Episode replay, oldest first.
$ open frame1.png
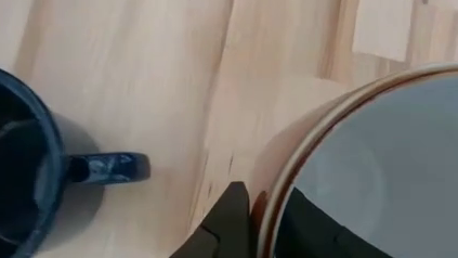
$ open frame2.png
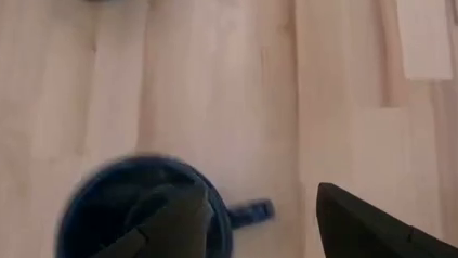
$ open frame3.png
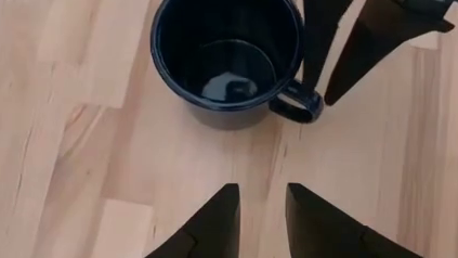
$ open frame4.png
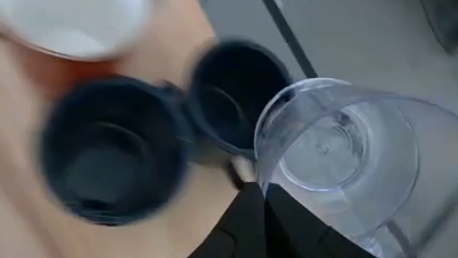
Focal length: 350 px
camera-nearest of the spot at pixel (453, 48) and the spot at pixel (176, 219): spot at pixel (176, 219)
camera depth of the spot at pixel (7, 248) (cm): 38.8
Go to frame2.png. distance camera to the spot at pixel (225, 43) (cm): 32.0
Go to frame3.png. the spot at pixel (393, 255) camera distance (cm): 6.3
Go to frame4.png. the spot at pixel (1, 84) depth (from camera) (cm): 43.7
